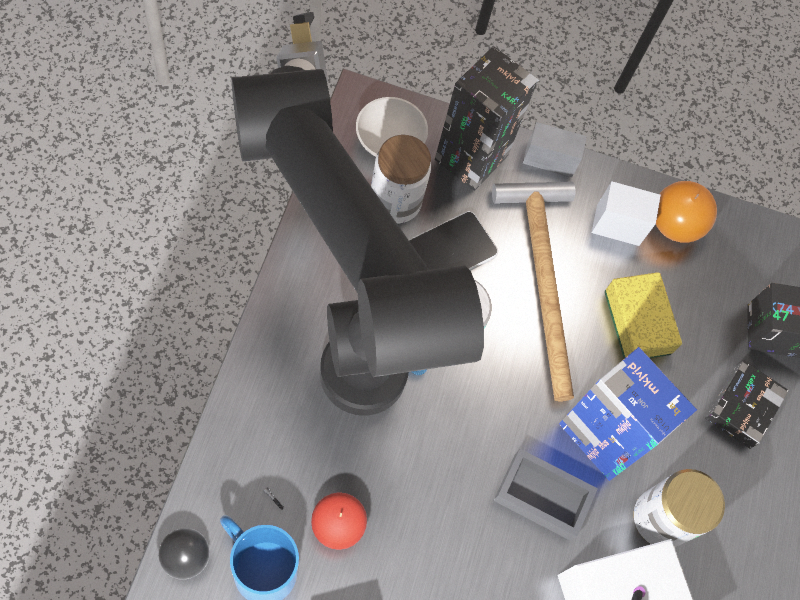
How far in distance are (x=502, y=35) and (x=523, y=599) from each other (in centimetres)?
174.0

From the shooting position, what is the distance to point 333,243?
3.010 ft

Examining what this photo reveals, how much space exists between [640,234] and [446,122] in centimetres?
30.2

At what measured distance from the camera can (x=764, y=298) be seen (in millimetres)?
1343

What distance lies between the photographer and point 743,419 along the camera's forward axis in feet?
4.27

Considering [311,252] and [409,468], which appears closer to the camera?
[409,468]

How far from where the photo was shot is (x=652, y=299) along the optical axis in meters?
1.34

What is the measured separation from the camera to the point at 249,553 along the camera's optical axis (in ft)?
3.93

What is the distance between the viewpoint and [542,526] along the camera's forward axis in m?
1.25

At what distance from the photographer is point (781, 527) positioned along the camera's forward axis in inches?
50.51

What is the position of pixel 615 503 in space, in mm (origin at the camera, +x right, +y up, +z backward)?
(266, -251, -1272)

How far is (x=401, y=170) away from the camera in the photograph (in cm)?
128.0

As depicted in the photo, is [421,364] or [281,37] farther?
[281,37]

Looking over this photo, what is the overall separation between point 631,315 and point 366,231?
54.6cm

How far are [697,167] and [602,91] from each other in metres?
0.30

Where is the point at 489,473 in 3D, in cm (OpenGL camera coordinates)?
(11.0, -21.3, -127.0)

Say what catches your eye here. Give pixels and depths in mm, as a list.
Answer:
- can (679, 508): 1165 mm
- hammer (544, 269): 1357 mm
